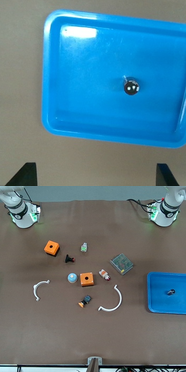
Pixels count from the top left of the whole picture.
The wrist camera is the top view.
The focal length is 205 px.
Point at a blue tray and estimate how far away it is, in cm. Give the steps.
Position in the image: (113, 132)
Opposite edges: (116, 141), (130, 17)
Apparent size = √((130 − 116)² + (141 − 17)²) = 125 px
Actual size ≈ 26.3 cm
Depth = focal length × actual size ÷ apparent size = 205 × 26.3 ÷ 125 = 43.1 cm
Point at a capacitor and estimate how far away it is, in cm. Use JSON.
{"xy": [130, 86], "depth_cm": 40.7}
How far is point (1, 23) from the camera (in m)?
0.424
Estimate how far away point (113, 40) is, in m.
0.431
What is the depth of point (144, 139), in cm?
46.0
